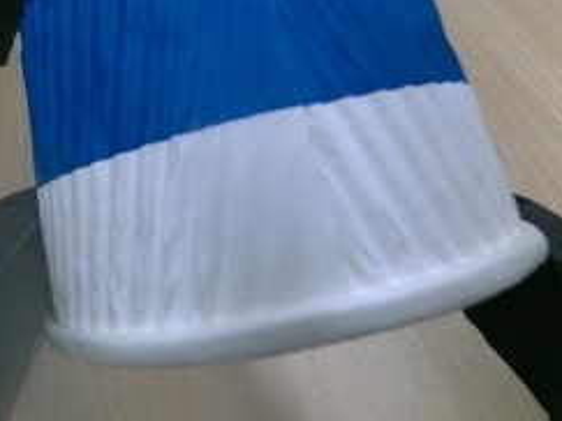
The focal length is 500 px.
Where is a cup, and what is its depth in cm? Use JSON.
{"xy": [230, 77], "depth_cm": 6.4}
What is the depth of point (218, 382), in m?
0.167
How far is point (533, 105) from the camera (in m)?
0.232
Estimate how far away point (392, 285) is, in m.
0.062
